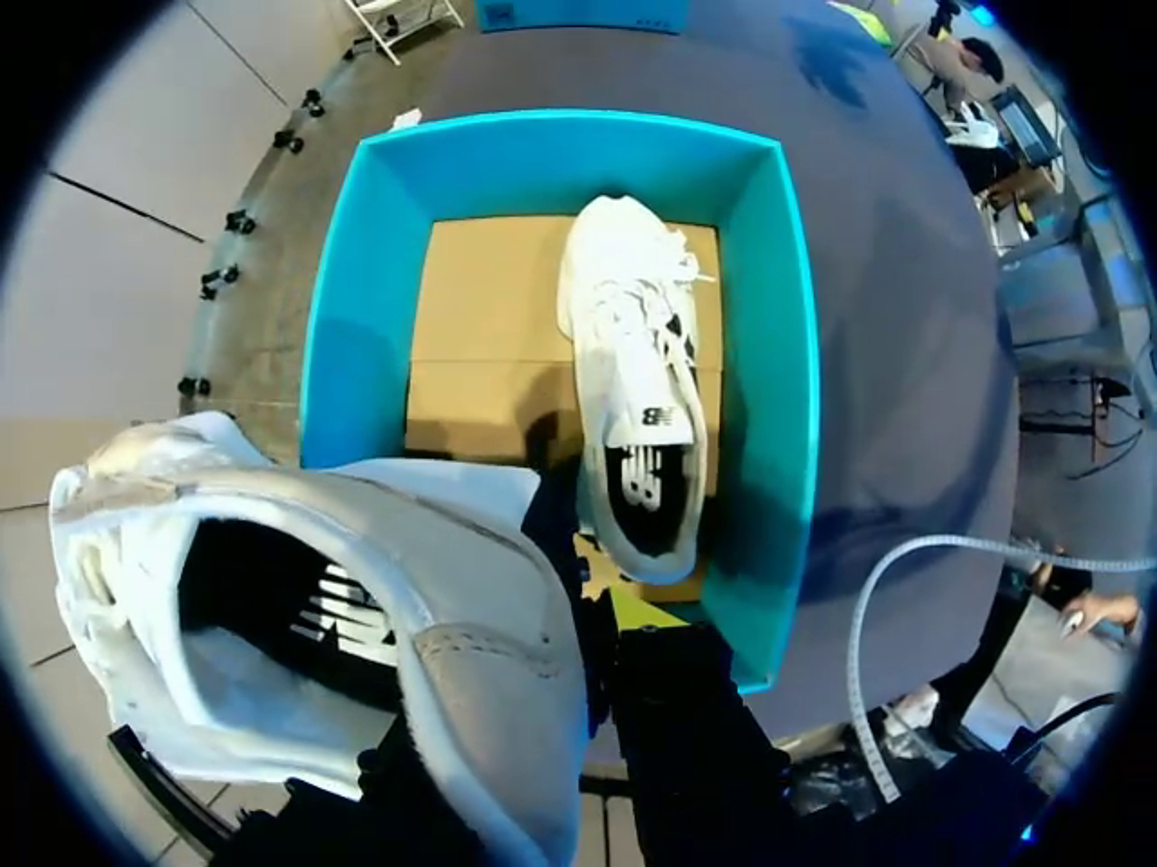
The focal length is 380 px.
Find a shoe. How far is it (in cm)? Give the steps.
Position in the image: (628, 275)
Edges: (578, 390), (697, 389)
Apparent size = √((697 − 578)² + (390 − 389)²) = 119 px
Actual size ≈ 7.3 cm
Distance from the camera = focal length × actual size / apparent size = 380 × 7.3 / 119 = 23.3 cm
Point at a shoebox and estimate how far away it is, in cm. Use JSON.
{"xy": [463, 203], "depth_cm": 28.5}
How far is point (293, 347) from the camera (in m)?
1.06
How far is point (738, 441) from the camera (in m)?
0.28
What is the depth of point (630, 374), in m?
0.22
